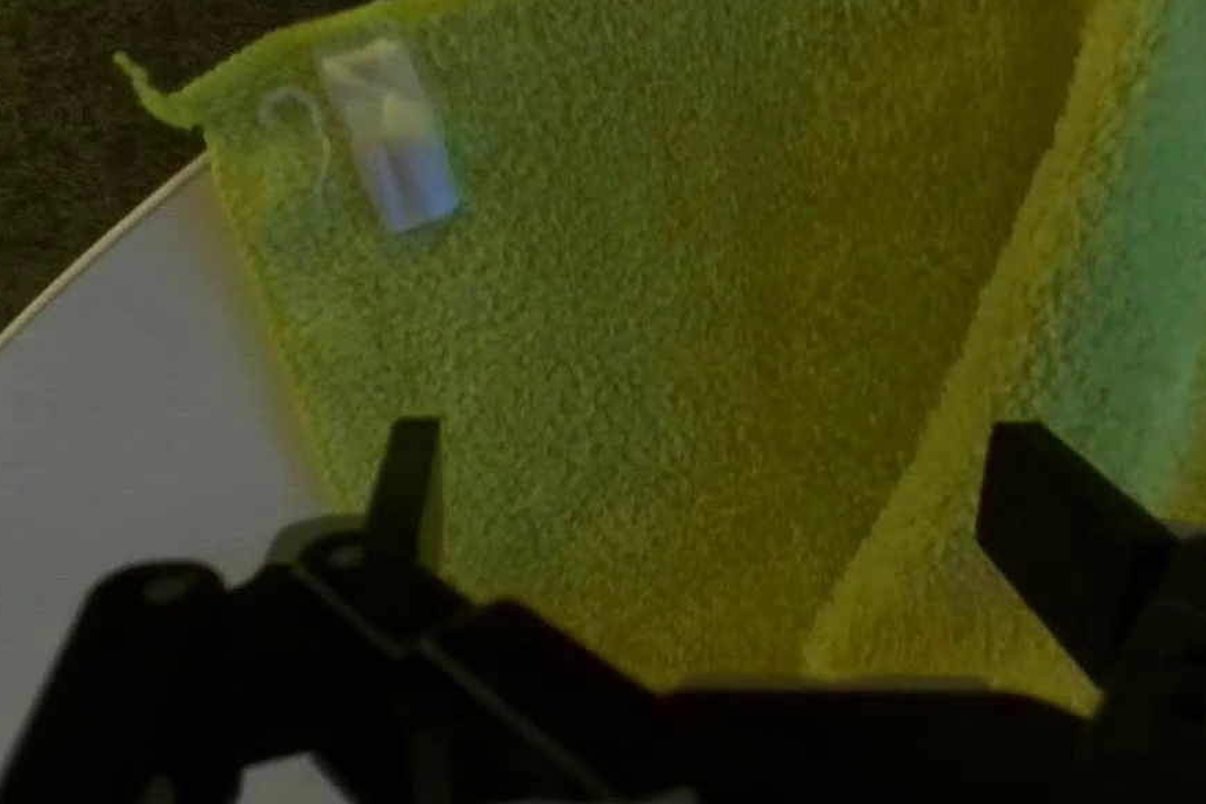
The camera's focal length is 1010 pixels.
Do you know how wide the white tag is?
1.9 centimetres.
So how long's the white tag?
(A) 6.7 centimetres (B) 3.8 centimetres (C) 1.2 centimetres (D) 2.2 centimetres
B
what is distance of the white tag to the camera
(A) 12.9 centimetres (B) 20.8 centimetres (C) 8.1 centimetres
B
